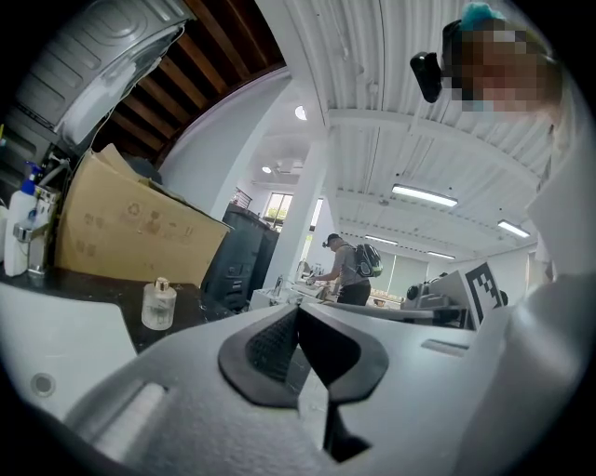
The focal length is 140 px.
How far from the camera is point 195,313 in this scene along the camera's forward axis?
297 millimetres

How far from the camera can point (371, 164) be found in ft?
6.854

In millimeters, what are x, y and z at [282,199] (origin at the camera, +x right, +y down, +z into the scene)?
(-449, -1173, 4365)

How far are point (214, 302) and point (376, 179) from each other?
3.016 metres

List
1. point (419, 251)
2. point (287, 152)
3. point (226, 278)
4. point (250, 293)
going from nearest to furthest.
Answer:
point (226, 278), point (250, 293), point (287, 152), point (419, 251)

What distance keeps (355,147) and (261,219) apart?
1862 mm

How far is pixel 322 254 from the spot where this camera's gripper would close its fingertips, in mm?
4917

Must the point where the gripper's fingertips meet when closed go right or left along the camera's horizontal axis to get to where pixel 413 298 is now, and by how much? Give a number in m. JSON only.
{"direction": "right", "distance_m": 0.132}

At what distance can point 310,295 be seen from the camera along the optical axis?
4.795 ft

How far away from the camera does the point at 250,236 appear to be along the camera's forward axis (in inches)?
47.93

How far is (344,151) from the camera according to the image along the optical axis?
6.694 ft

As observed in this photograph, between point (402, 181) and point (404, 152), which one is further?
point (402, 181)

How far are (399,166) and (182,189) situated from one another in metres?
2.849

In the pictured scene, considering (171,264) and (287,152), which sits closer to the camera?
(171,264)

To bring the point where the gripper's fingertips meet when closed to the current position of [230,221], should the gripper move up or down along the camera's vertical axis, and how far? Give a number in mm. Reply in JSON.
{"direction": "up", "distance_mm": 161}

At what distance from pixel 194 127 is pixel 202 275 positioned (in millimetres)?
2053

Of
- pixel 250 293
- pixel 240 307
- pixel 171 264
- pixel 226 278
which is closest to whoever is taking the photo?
pixel 171 264

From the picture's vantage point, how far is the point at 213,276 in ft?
2.999

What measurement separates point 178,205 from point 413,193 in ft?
9.061

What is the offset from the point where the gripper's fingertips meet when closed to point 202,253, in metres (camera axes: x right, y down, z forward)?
(-0.366, 0.012, 0.364)

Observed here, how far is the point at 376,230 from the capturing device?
4.101m

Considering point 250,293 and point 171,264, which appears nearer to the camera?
point 171,264

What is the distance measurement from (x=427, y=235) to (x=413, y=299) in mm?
5148

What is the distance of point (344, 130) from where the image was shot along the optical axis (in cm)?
165.5

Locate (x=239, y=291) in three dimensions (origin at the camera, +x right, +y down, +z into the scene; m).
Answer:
(-0.517, 0.504, 1.177)

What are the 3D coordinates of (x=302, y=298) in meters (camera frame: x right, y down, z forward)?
(0.046, 0.538, 1.139)

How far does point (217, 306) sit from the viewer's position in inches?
15.51
